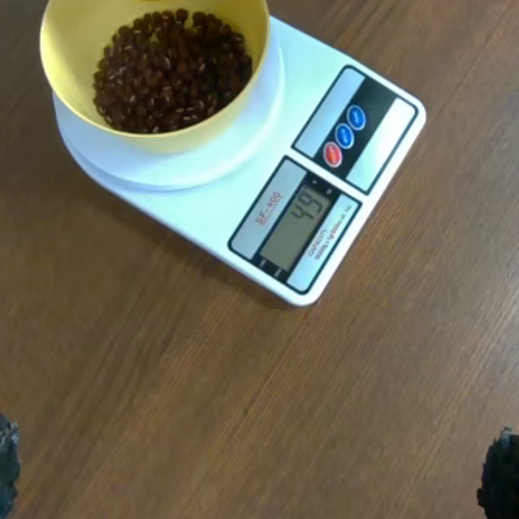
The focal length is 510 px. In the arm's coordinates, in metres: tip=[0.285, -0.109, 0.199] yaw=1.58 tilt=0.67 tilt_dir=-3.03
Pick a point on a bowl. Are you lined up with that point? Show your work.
Bowl: pixel (83, 20)
Where the gripper would land, going straight down: (284, 412)
Error right in the image ≈ -0.111 m
Error up in the image ≈ 0.214 m
Image right, in the arm's axes = (cos(yaw), sin(yaw)) = (cos(1.58), sin(1.58)) = (-0.009, 1.000)
Image up, in the arm's axes = (-sin(yaw), cos(yaw)) = (-1.000, -0.009)
Move = error right × image right + error up × image up = -0.111 × (-0.009, 1.000) + 0.214 × (-1.000, -0.009) = (-0.213, -0.113) m
Goal = tip + move = (0.285, -0.109) + (-0.213, -0.113) = (0.072, -0.222) m
Length of the move = √((-0.213)² + (-0.113)²) = 0.241 m
Lined up (within 0.02 m)? 0.241 ≥ 0.02, so no
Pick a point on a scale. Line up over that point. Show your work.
Scale: pixel (269, 195)
Where the gripper would land, going straight down: (284, 412)
Error right in the image ≈ -0.009 m
Error up in the image ≈ 0.127 m
Image right, in the arm's axes = (cos(yaw), sin(yaw)) = (cos(1.58), sin(1.58)) = (-0.009, 1.000)
Image up, in the arm's axes = (-sin(yaw), cos(yaw)) = (-1.000, -0.009)
Move = error right × image right + error up × image up = -0.009 × (-0.009, 1.000) + 0.127 × (-1.000, -0.009) = (-0.127, -0.010) m
Goal = tip + move = (0.285, -0.109) + (-0.127, -0.010) = (0.158, -0.119) m
Length of the move = √((-0.127)² + (-0.010)²) = 0.127 m
Lined up before the move (within 0.02 m)? 0.127 ≥ 0.02, so no
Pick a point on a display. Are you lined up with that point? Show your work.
Display: pixel (308, 210)
Where the gripper would land, going straight down: (284, 412)
Error right in the image ≈ 0.015 m
Error up in the image ≈ 0.119 m
Image right, in the arm's axes = (cos(yaw), sin(yaw)) = (cos(1.58), sin(1.58)) = (-0.009, 1.000)
Image up, in the arm's axes = (-sin(yaw), cos(yaw)) = (-1.000, -0.009)
Move = error right × image right + error up × image up = 0.015 × (-0.009, 1.000) + 0.119 × (-1.000, -0.009) = (-0.119, 0.014) m
Goal = tip + move = (0.285, -0.109) + (-0.119, 0.014) = (0.166, -0.095) m
Length of the move = √((-0.119)² + 0.014²) = 0.120 m
Lined up (within 0.02 m)? 0.120 ≥ 0.02, so no
